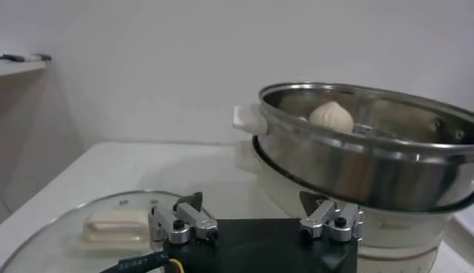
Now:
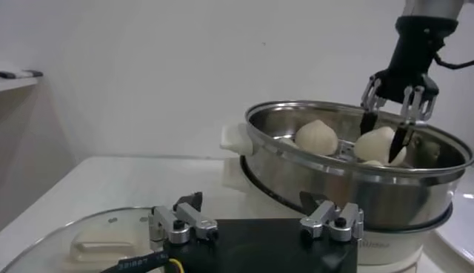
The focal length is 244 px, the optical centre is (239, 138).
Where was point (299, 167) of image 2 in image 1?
[316, 144]
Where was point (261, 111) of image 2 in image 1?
[274, 92]
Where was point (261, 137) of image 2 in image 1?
[276, 115]
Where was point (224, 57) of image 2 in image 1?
[234, 39]
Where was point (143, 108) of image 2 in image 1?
[151, 93]
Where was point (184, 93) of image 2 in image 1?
[192, 77]
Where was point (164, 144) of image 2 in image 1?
[172, 129]
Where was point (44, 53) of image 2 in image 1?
[52, 36]
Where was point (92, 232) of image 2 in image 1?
[103, 212]
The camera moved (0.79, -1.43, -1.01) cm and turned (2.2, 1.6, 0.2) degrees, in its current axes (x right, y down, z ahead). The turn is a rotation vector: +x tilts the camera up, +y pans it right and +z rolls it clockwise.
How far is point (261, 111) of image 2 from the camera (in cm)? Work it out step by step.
In image 1: (274, 92)
Lens distortion: small
Without the rotation = (274, 92) rotated by (-2.2, -1.6, -0.2) degrees = (267, 102)
Shift in y = 102 - 111 = -9 px, too small to triangulate
Depth by eye ≈ 41.7 cm
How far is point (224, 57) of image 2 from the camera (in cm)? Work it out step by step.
In image 1: (234, 39)
Lens distortion: small
Without the rotation = (234, 39) rotated by (-2.2, -1.6, -0.2) degrees = (227, 50)
Shift in y = 50 - 57 = -7 px, too small to triangulate
Depth by eye ≈ 60.7 cm
